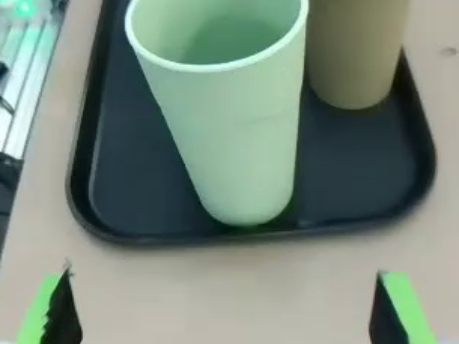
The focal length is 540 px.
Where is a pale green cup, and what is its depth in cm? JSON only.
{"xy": [217, 21], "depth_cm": 30.1}
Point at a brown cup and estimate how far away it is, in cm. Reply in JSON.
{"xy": [354, 62], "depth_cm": 35.8}
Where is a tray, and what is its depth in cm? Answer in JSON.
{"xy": [364, 161], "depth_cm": 37.1}
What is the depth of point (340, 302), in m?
0.315
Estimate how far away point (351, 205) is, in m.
0.353
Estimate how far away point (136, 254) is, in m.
0.356
